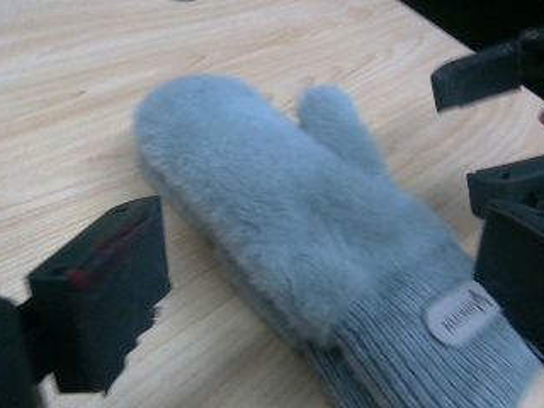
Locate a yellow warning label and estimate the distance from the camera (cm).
No yellow warning label visible
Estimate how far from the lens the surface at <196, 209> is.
16.0 cm
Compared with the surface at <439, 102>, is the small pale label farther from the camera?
No
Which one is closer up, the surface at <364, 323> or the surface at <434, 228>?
The surface at <364, 323>
